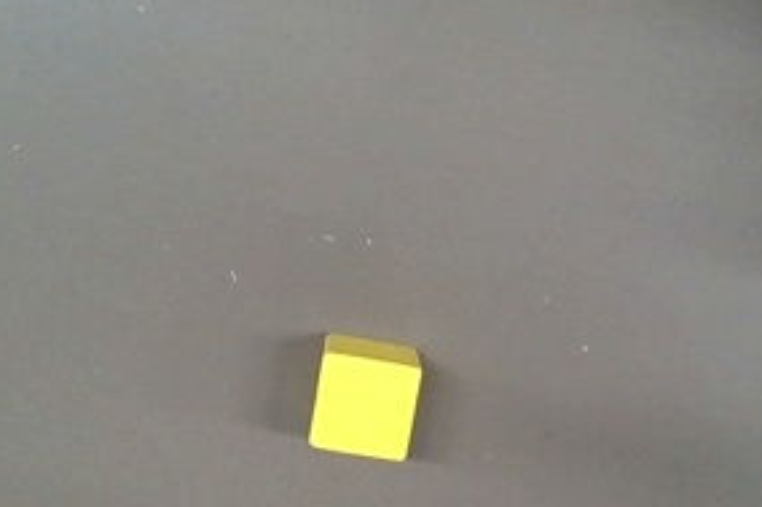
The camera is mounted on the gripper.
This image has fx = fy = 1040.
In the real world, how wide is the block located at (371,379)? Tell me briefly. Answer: roughly 4.9 centimeters
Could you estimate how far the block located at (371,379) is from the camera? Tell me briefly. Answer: Estimated at 51.8 centimeters.
